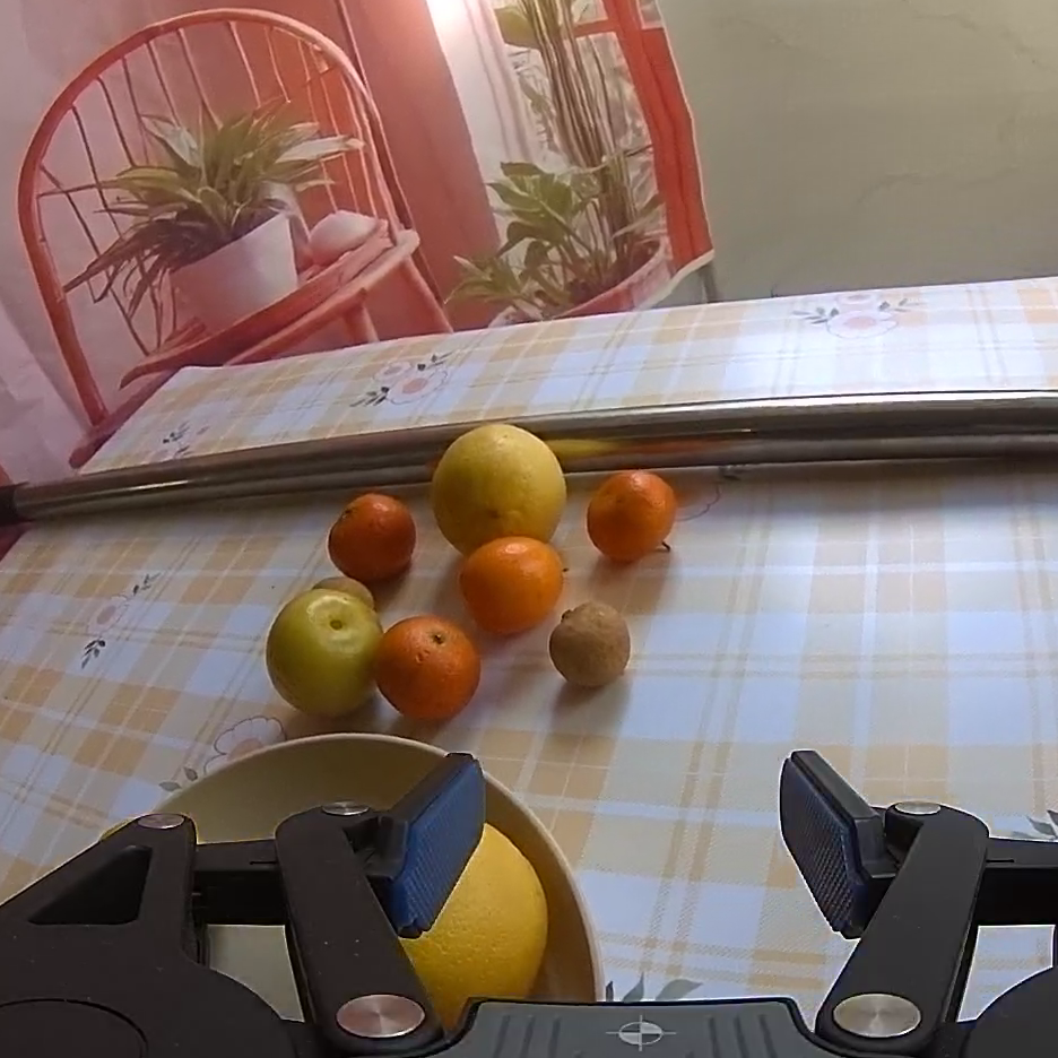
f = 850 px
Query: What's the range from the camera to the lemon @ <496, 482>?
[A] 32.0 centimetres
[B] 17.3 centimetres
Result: [A] 32.0 centimetres
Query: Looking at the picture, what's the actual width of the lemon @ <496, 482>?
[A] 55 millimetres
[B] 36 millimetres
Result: [A] 55 millimetres
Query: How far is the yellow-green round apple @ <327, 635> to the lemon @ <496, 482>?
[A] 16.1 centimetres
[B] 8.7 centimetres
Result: [B] 8.7 centimetres
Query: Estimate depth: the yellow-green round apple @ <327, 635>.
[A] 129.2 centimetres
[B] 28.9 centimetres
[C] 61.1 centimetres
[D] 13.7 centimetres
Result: [B] 28.9 centimetres
